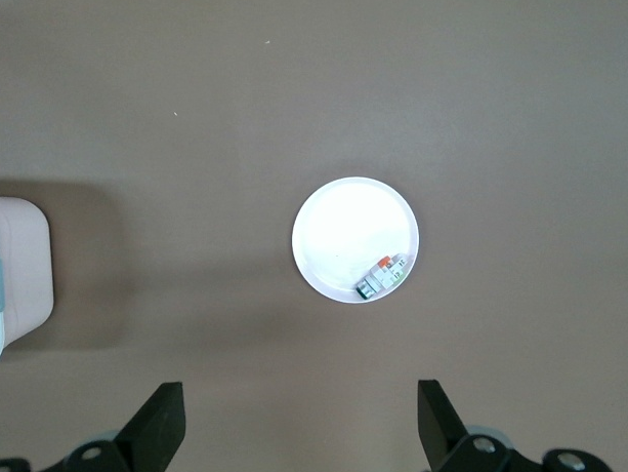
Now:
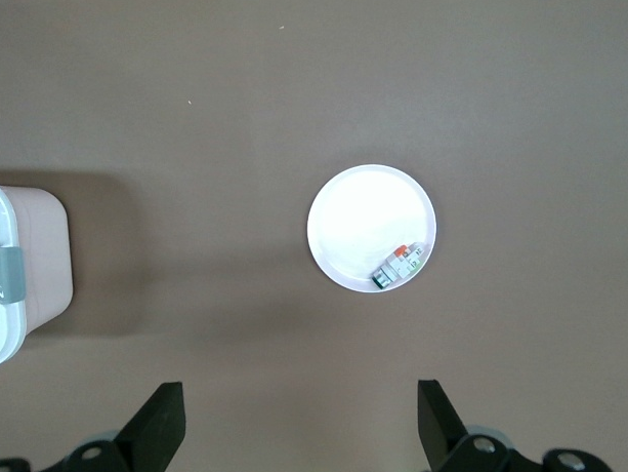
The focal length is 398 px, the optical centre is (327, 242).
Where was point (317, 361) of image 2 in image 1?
[301, 371]
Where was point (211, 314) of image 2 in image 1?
[195, 324]
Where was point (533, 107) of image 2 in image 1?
[512, 122]
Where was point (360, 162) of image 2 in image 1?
[344, 175]
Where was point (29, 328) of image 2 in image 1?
[8, 340]
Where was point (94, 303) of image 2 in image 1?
[76, 313]
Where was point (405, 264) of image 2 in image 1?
[388, 275]
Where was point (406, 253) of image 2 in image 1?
[389, 265]
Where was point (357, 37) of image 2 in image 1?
[341, 52]
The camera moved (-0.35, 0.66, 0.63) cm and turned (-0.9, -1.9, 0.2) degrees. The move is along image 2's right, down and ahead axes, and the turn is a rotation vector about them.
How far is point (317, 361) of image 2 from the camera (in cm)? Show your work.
Same point in image 1: (301, 371)
Lens distortion: small
Without the rotation = (301, 371) rotated by (0.9, 1.9, -0.2) degrees = (315, 364)
Shift in y = 364 - 361 = 3 px, too small to triangulate
Depth: about 61.8 cm
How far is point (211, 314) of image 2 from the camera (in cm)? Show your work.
Same point in image 1: (195, 324)
Lens distortion: small
Without the rotation = (195, 324) rotated by (0.9, 1.9, -0.2) degrees = (210, 317)
Shift in y = 317 - 314 = 3 px, too small to triangulate
Depth: about 61.2 cm
